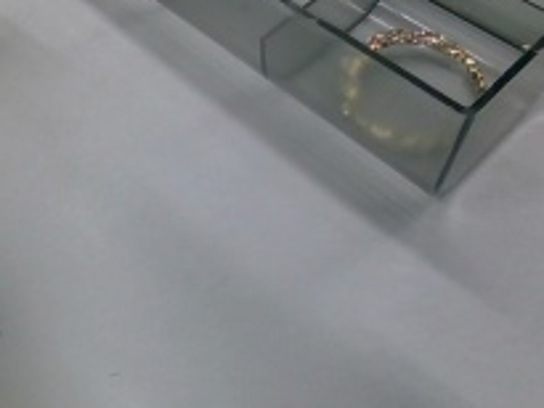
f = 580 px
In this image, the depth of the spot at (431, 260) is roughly 15.3 cm.
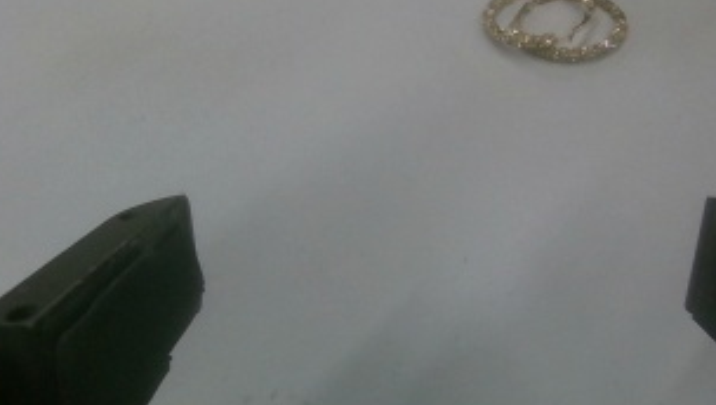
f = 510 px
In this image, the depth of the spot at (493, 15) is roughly 20.3 cm.
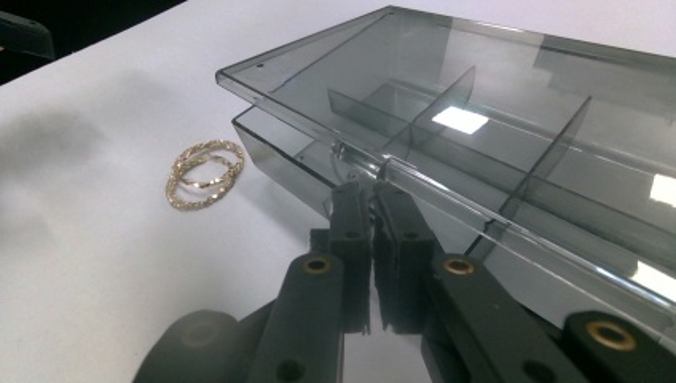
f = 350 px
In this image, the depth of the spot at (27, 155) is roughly 27.0 cm.
